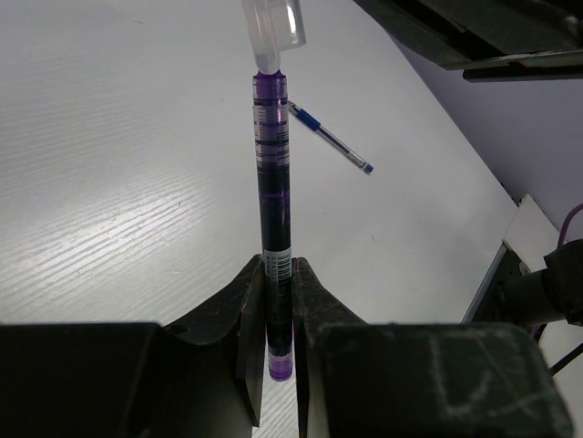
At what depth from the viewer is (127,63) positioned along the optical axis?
31.2cm

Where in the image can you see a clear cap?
[273,27]

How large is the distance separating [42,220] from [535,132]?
0.716 meters

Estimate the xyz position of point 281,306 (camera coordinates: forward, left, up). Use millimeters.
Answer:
(120, 4, -27)

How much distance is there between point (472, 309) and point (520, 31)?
414 millimetres

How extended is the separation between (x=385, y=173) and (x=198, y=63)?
0.828 ft

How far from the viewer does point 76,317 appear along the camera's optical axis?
0.707 ft

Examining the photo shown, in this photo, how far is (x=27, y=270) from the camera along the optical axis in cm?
21.2

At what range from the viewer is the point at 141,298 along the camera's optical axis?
240 mm

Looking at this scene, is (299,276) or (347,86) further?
(347,86)

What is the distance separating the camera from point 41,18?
286 mm

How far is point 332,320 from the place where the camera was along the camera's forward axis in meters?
0.081

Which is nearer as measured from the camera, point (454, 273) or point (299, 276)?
point (299, 276)

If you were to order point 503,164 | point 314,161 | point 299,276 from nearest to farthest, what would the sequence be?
point 299,276, point 314,161, point 503,164

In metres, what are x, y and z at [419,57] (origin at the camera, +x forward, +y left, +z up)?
(0.673, -0.238, 0.316)

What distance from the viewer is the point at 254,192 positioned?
1.074 feet

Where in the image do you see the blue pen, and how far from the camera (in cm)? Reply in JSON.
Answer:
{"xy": [331, 140], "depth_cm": 41.8}

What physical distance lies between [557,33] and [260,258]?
10.8 centimetres

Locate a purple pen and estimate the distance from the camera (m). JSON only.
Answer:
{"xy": [273, 173], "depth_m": 0.102}

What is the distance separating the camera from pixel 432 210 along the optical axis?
473 millimetres
